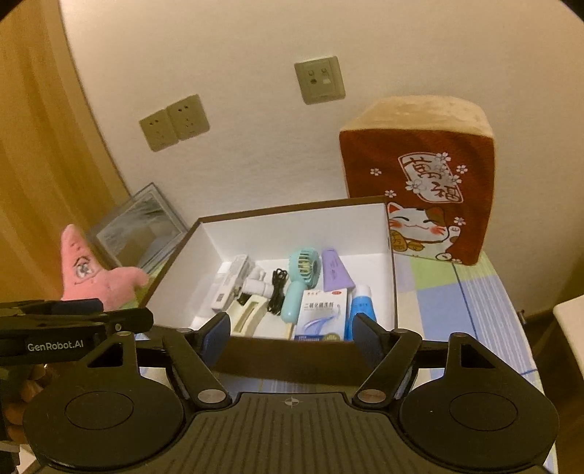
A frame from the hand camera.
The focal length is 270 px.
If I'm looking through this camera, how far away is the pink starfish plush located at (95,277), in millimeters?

422 millimeters

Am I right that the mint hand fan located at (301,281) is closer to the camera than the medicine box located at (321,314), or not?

no

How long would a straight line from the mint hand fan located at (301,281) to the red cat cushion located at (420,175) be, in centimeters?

23.7 centimeters

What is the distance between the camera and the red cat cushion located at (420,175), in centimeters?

34.3 centimeters

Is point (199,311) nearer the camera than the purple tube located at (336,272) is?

no

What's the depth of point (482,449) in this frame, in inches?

1.3 inches

